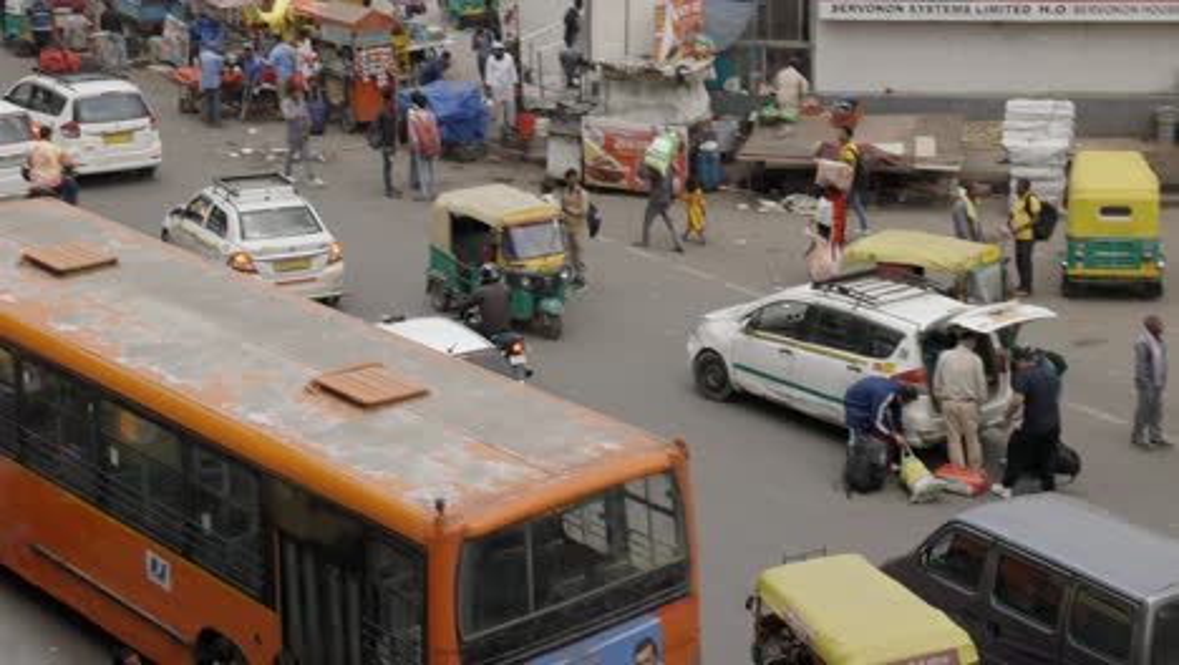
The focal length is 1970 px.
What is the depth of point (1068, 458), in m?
17.88
